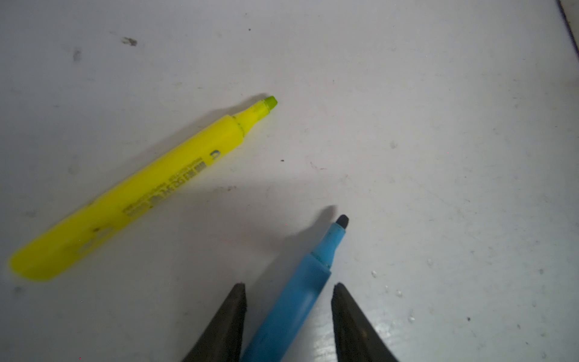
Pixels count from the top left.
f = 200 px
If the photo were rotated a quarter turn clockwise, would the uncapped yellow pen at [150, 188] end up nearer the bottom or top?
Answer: Top
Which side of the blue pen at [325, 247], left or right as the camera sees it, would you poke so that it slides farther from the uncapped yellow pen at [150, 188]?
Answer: Left
